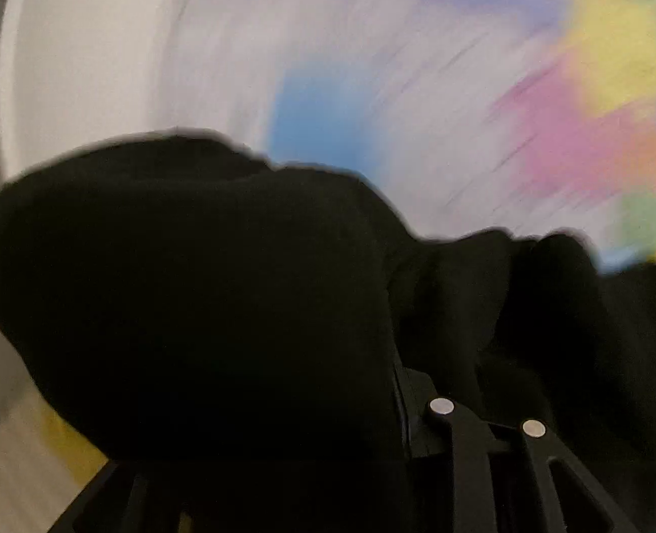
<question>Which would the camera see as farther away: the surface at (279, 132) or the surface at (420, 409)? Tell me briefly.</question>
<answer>I'd go with the surface at (279, 132).</answer>
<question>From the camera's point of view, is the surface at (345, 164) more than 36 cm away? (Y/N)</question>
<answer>N.</answer>
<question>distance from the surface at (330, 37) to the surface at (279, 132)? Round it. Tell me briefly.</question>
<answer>About 9 cm.</answer>
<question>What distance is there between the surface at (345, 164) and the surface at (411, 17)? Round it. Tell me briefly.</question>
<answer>Around 13 cm, point to point.</answer>
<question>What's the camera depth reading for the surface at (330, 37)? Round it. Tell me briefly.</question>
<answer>Looks like 19 cm.</answer>
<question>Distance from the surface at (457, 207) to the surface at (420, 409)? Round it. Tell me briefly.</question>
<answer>About 18 cm apart.</answer>
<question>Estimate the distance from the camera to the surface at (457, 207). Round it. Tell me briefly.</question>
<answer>It's about 22 cm away.</answer>
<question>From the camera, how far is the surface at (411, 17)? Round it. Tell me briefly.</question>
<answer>The surface at (411, 17) sits about 16 cm away.</answer>
